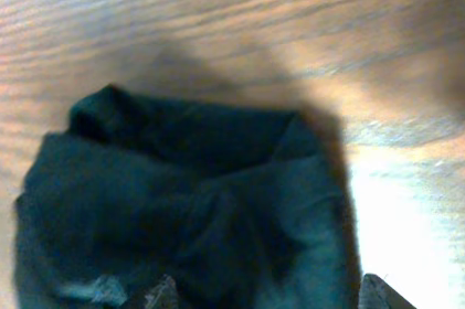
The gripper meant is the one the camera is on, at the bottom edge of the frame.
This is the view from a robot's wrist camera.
1. Can you tell me the distance from the gripper's fingers to the dark fabric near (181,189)?
About 0.087 metres.
